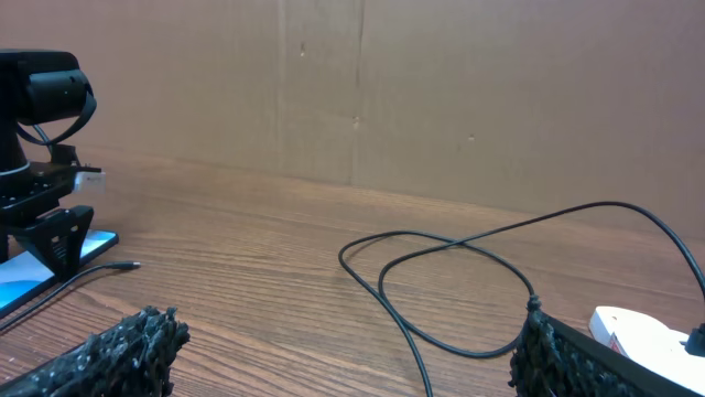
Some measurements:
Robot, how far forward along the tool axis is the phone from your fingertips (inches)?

8.8

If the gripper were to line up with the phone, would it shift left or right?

left

